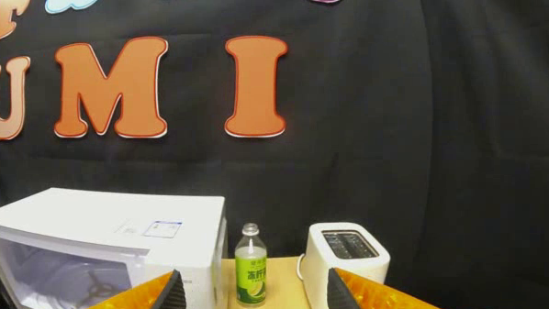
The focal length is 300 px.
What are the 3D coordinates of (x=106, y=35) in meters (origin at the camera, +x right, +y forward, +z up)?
(-0.478, 0.688, 0.389)

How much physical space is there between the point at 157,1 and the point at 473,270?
127.5cm

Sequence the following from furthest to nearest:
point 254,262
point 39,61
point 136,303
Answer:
point 39,61 > point 254,262 > point 136,303

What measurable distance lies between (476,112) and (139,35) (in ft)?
3.268

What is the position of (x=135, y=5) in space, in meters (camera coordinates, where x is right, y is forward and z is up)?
(-0.398, 0.688, 0.493)

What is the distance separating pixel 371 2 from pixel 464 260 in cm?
95.1

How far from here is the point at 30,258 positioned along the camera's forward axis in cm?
41.6

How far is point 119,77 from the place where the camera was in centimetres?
71.2

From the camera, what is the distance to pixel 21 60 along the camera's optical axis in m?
0.662

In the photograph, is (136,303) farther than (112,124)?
No

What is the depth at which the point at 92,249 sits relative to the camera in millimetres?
315

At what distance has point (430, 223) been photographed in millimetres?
855

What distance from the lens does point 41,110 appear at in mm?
700

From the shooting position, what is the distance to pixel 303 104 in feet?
2.625

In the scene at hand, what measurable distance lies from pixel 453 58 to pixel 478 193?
47.0 centimetres

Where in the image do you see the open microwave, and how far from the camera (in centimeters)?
[122, 252], 31.9 centimeters

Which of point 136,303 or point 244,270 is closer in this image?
point 136,303

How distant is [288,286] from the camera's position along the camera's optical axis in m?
0.595

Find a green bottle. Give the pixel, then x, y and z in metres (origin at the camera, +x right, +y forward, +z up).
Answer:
[251,277], at (-0.040, 0.504, -0.259)
